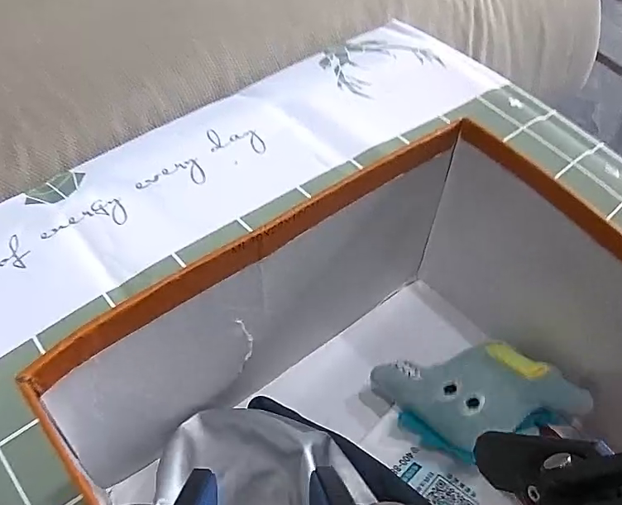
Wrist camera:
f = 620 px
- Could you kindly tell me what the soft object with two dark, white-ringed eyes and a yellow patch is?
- A plush toy
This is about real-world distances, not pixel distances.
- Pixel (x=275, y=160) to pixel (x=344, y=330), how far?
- About 14.3cm
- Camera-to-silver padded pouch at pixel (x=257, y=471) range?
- About 21.8cm
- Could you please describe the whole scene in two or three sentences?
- An open box with an orange-brown rim and a pale interior sits on a green and white cloth with a grid pattern and cursive writing. Inside the box are a grey-blue plush toy, a shiny silver item, a dark flat item and something printed with a QR code. Dark gripper parts show along the lower edge, and a beige fabric surface is visible behind the cloth.
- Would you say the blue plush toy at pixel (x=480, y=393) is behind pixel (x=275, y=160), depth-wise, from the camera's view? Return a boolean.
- False
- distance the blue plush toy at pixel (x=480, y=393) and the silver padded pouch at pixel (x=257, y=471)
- About 10.4cm
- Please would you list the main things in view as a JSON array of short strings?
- ["open box with orange-brown rim", "grey-blue plush toy", "shiny silver item", "dark flat item", "printed item with QR code", "green and white grid-patterned cloth", "beige fabric surface", "dark gripper parts"]
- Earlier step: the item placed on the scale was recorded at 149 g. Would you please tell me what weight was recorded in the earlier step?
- The recorded weight was 149 g.
